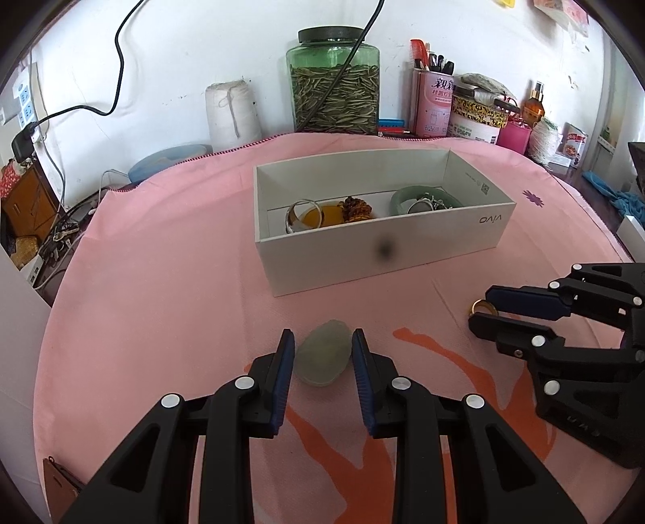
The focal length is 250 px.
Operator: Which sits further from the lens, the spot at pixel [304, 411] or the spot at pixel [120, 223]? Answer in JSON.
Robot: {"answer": "spot at pixel [120, 223]"}
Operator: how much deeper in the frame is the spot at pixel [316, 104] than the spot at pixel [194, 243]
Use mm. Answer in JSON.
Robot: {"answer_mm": 67}
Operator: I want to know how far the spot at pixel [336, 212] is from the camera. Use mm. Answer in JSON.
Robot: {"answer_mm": 180}
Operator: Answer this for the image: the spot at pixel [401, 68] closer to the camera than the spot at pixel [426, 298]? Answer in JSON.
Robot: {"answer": false}
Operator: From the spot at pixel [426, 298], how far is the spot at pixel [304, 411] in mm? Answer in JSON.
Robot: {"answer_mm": 99}
